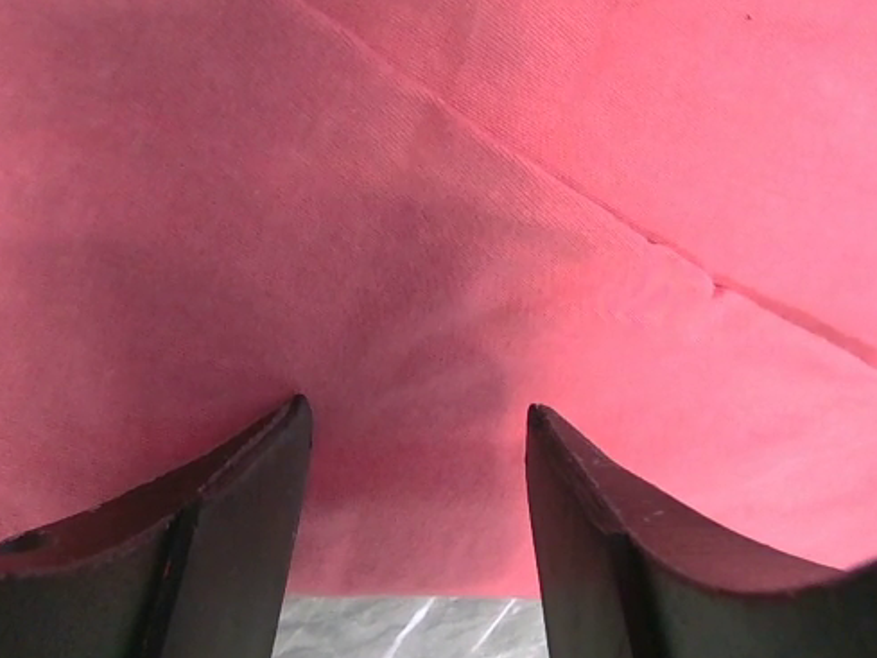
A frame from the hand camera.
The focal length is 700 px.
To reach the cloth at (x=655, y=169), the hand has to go right.
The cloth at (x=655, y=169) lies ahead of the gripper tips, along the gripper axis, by 54 mm.
